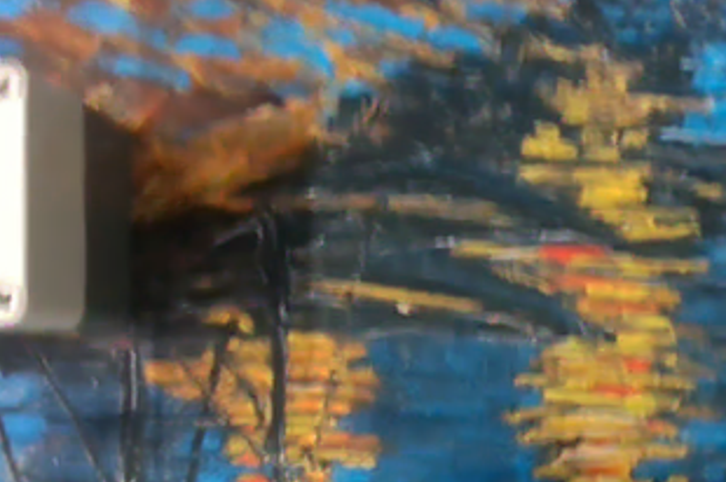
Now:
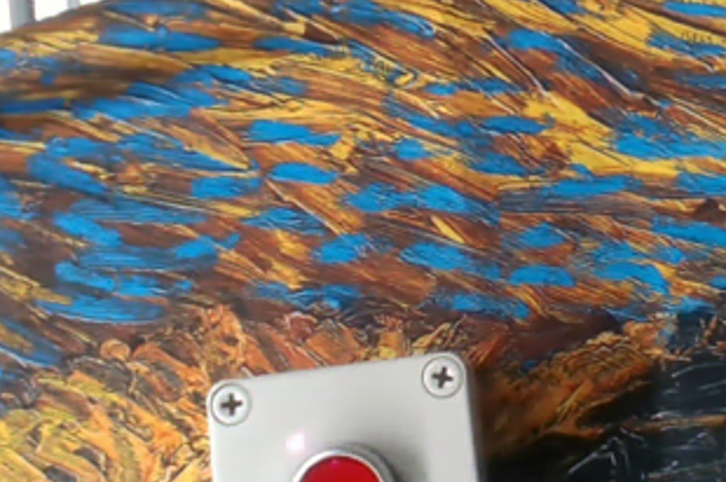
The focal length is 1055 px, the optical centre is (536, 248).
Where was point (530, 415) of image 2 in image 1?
[182, 184]
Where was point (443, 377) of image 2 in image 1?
[4, 87]
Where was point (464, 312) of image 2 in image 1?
[125, 76]
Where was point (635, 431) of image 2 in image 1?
[285, 208]
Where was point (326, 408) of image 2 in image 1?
out of view
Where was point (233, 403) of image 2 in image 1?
out of view
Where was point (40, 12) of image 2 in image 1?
out of view
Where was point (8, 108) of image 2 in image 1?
out of view
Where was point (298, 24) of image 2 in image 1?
out of view
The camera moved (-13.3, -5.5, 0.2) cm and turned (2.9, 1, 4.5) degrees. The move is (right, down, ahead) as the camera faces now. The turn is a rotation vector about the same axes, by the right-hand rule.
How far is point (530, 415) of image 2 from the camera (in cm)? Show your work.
Match in image 1: (182, 184)
Lens distortion: small
Corrected for the turn = (182, 184) rotated by (-2.9, -1, -4.5) degrees = (160, 266)
Shift in x = 160 - 530 = -370 px
Pixels from centre = 160 - 536 = -376 px
Depth = (focal length * move right - pixels from centre * move ahead) / shift = (1055 * (-13.3) - (-376) * 0.2) / (-370) = (-14031.5 - (-75.2)) / (-370) = -13956.3 / (-370) = 37.7 cm
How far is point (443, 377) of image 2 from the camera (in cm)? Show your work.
Match in image 1: (4, 87)
Lens distortion: small
Corrected for the turn = (4, 87) rotated by (-2.9, -1, -4.5) degrees = (-25, 183)
Shift in x = -25 - 443 = -468 px
Pixels from centre = -25 - 536 = -561 px
Depth = (focal length * move right - pixels from centre * move ahead) / shift = (1055 * (-13.3) - (-561) * 0.2) / (-468) = (-14031.5 - (-112.2)) / (-468) = -13919.3 / (-468) = 29.7 cm
